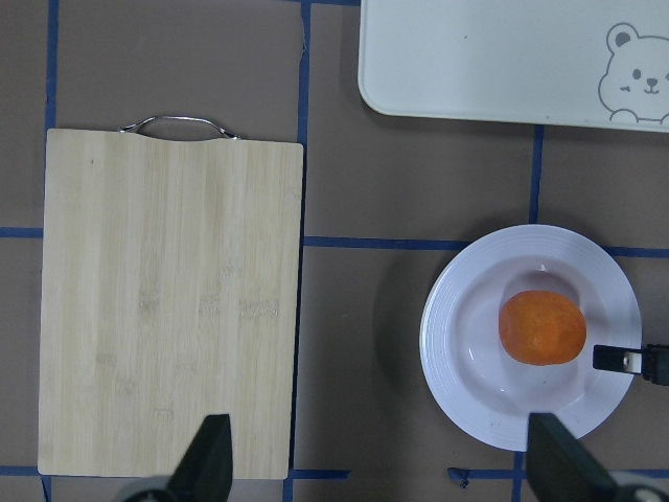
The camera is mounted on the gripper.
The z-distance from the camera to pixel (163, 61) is 46.8cm.
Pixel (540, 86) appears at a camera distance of 48.8cm.
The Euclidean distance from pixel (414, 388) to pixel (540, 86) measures 33.4cm.
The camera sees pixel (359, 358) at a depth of 49.6cm.
